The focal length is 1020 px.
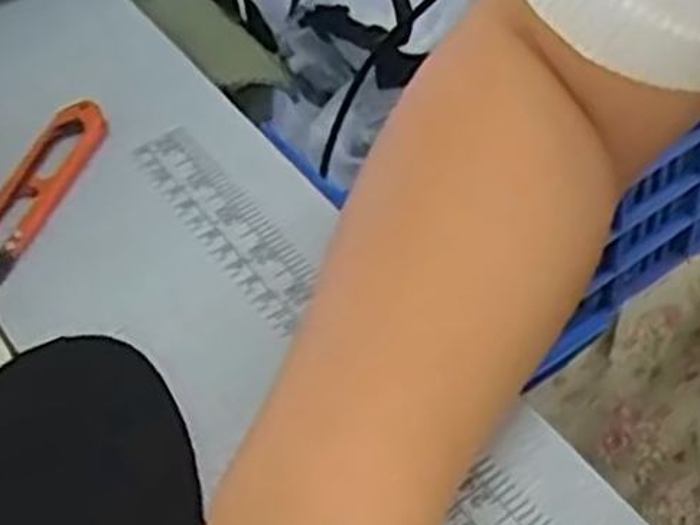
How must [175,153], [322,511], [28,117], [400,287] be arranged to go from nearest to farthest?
1. [322,511]
2. [400,287]
3. [175,153]
4. [28,117]

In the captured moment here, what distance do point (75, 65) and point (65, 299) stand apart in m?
0.144

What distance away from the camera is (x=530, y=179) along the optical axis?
31.2 cm

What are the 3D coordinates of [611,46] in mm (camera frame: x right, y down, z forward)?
(81, -67, 309)

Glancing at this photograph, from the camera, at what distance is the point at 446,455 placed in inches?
10.94

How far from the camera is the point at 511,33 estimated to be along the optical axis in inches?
13.23

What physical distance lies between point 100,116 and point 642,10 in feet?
0.778

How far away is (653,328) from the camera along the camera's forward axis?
0.505m

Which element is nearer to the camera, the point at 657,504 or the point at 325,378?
the point at 325,378

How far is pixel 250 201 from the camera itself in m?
0.413

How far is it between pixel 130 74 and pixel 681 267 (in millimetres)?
289

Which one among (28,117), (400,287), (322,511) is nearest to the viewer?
(322,511)

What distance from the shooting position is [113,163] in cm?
43.0

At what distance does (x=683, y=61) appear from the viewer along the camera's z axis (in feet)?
1.005

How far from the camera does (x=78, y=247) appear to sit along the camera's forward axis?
40.2 centimetres

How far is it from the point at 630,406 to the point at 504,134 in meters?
0.231

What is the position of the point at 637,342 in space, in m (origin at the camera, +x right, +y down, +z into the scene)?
(0.145, 0.041, 0.502)

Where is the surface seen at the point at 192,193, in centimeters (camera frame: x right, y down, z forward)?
(-6.2, -2.8, 41.8)

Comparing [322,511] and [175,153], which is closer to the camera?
[322,511]

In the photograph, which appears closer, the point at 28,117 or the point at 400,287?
the point at 400,287

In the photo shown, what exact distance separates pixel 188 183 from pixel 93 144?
0.045 m

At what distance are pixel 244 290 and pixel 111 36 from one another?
18.0 cm

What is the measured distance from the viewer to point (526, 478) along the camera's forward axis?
1.053ft
